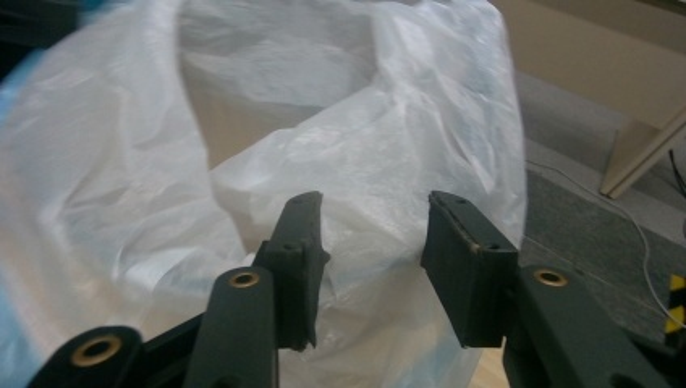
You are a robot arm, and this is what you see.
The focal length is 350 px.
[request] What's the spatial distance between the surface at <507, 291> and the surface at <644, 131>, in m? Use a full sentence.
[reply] distance from the surface at <507, 291> to the surface at <644, 131> is roughly 1.706 m
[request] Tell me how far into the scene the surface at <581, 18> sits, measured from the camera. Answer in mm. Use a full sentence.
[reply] Seen from the camera, the surface at <581, 18> lies at a depth of 1125 mm.
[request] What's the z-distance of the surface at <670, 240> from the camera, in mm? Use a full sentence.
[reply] The surface at <670, 240> sits 1291 mm from the camera.
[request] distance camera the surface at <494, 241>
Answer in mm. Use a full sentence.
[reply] The surface at <494, 241> sits 76 mm from the camera.
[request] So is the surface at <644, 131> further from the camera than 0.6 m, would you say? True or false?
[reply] True
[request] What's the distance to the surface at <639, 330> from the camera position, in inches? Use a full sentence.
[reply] The distance between the lens and the surface at <639, 330> is 41.5 in.
